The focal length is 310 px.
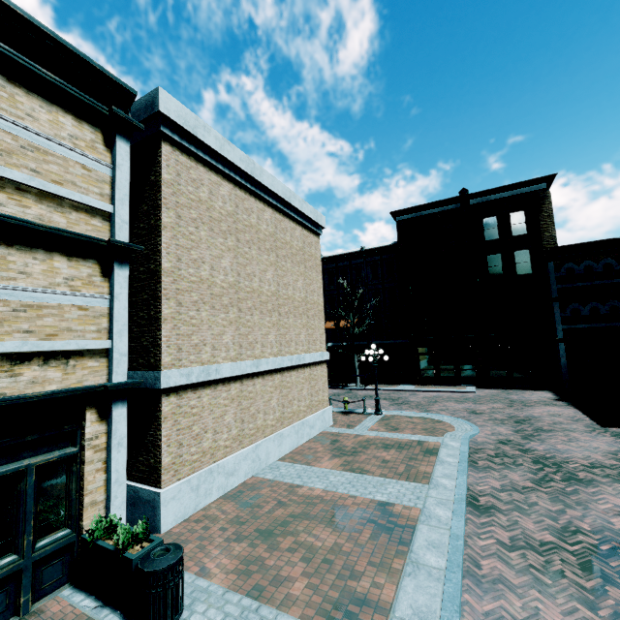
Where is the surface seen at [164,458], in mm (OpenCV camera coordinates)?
(-3355, 3422, 7133)

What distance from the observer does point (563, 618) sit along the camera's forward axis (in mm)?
4473

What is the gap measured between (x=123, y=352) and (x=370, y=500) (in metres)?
6.77

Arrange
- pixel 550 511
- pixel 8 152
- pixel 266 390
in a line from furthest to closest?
1. pixel 266 390
2. pixel 550 511
3. pixel 8 152

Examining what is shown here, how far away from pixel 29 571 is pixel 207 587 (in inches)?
112

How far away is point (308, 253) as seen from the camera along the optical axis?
14.6m

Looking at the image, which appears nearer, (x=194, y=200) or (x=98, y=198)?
(x=98, y=198)

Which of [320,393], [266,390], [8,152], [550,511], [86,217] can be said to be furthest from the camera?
[320,393]

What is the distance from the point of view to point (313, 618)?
4543 mm

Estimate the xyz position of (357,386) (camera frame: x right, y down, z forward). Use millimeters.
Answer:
(4104, 6508, 26531)

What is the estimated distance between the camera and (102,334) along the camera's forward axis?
6148 mm

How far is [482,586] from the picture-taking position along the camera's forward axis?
5109 millimetres

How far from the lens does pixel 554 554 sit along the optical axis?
226 inches

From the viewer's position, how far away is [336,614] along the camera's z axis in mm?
4582

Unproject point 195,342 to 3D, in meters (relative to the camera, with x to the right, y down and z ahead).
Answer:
(-3.05, 0.86, 8.23)

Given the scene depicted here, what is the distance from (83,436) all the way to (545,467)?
1219cm

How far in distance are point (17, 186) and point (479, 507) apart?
11472 mm

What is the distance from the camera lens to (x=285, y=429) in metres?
11.4

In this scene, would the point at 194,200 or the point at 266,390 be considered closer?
the point at 194,200

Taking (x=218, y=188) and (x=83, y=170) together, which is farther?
(x=218, y=188)

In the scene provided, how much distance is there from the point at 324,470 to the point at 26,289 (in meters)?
8.69

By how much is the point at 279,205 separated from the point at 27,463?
10563 mm

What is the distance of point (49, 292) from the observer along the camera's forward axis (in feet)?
17.8
